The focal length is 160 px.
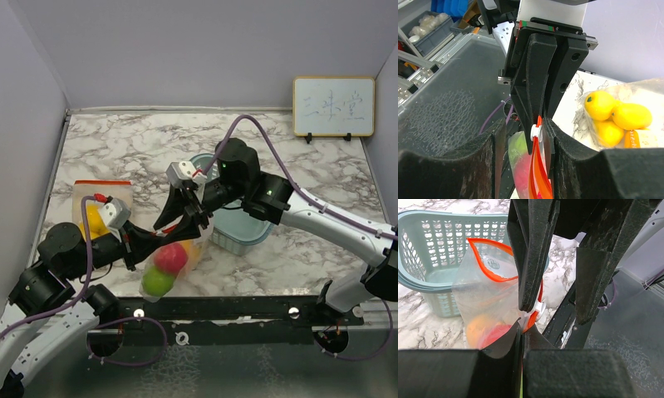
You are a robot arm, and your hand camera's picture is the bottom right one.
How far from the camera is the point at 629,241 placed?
0.09 meters

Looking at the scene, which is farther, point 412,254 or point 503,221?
point 503,221

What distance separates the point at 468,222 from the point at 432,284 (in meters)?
0.20

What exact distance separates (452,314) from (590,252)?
1.211 feet

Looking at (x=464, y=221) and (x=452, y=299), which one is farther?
(x=464, y=221)

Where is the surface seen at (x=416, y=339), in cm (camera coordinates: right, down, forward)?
(-25.9, 8.7, 35.9)

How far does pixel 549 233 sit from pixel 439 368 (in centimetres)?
7.6

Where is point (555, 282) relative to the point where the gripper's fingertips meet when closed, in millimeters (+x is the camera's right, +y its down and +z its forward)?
(93, -84, 442)

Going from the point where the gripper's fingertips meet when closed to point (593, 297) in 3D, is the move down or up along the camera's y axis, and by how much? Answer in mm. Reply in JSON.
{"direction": "up", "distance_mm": 20}

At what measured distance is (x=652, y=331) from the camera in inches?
24.38

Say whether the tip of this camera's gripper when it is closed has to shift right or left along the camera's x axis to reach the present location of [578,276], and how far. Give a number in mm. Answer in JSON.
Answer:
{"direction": "right", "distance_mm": 41}

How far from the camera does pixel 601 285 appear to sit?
0.312 feet

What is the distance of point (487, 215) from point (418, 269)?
0.21 m

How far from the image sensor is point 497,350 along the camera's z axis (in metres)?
0.07

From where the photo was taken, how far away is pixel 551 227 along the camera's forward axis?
0.08 meters

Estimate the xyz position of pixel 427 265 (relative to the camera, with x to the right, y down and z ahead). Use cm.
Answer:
(-27.2, -9.1, 41.6)

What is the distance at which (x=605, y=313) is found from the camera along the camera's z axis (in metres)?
0.59

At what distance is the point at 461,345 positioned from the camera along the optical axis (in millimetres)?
383

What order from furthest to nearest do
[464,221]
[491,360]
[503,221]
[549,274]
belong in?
[549,274], [503,221], [464,221], [491,360]

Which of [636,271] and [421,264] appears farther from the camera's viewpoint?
[636,271]

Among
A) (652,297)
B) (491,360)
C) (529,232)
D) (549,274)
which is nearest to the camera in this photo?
(491,360)

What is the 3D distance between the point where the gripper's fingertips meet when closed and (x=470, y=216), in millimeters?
336

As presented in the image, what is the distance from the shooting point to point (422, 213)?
1.069 ft

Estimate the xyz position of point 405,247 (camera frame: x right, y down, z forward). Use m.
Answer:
(-0.242, -0.101, 0.306)

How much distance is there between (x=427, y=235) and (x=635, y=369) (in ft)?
2.24

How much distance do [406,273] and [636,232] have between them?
0.974 ft

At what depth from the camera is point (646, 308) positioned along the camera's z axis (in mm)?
679
